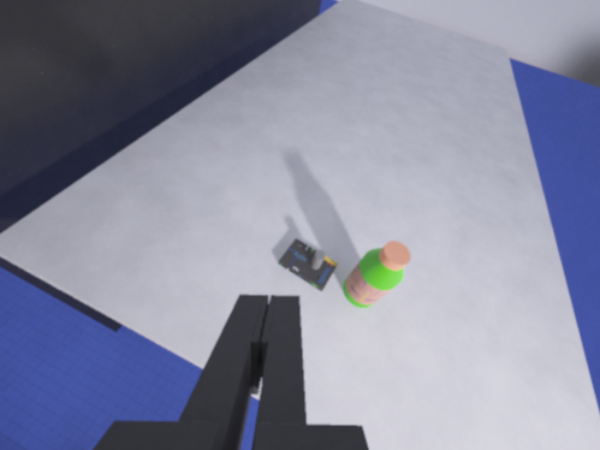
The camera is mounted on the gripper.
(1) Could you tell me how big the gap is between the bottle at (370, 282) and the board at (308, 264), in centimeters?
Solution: 2.0
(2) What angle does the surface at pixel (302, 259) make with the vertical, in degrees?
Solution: 90
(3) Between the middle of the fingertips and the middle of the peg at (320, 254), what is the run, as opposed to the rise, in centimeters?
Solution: 15.0
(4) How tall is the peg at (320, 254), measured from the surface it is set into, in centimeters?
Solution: 3.1
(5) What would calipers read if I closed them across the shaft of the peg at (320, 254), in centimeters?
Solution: 1.4
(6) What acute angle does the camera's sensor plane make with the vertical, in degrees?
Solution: 53
